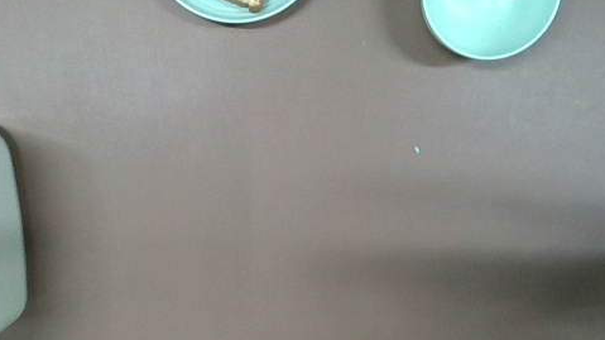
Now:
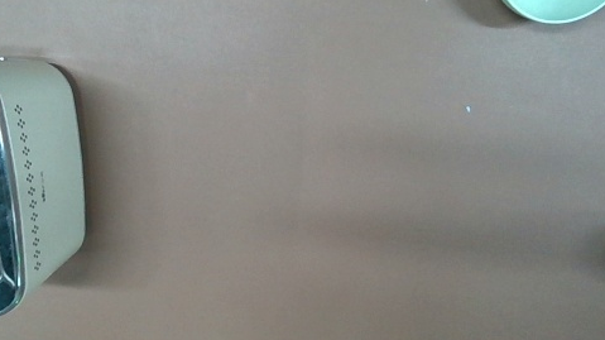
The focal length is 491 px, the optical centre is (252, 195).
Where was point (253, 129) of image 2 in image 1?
[197, 181]
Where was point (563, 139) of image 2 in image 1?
[518, 175]
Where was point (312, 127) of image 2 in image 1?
[258, 175]
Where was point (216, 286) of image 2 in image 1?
out of view
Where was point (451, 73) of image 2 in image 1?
[395, 114]
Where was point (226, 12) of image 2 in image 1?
[163, 64]
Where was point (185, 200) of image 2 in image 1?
[131, 257]
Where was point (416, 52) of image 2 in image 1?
[357, 94]
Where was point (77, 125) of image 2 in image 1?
[16, 185]
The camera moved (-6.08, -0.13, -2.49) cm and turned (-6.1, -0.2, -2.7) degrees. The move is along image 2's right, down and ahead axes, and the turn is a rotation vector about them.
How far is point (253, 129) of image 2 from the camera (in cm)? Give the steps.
Match in image 1: (197, 181)
Lens distortion: small
Corrected for the turn = (197, 181) rotated by (6.1, 0.2, 2.7) degrees = (200, 126)
Parallax in x = 200 - 253 = -53 px
Pixels from centre = 200 - 252 = -52 px
Depth = (focal length × move right - pixels from centre × move ahead) / parallax = (491 × (-6.08) - (-52) × (-2.49)) / (-53) = (-2985.28 - 129.48) / (-53) = -3114.76 / (-53) = 58.8 cm
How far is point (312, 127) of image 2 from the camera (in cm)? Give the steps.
Match in image 1: (258, 175)
Lens distortion: small
Corrected for the turn = (258, 175) rotated by (6.1, 0.2, 2.7) degrees = (262, 123)
Parallax in x = 262 - 312 = -50 px
Pixels from centre = 262 - 252 = 10 px
Depth = (focal length × move right - pixels from centre × move ahead) / parallax = (491 × (-6.08) - 10 × (-2.49)) / (-50) = (-2985.28 - (-24.9)) / (-50) = -2960.38 / (-50) = 59.2 cm
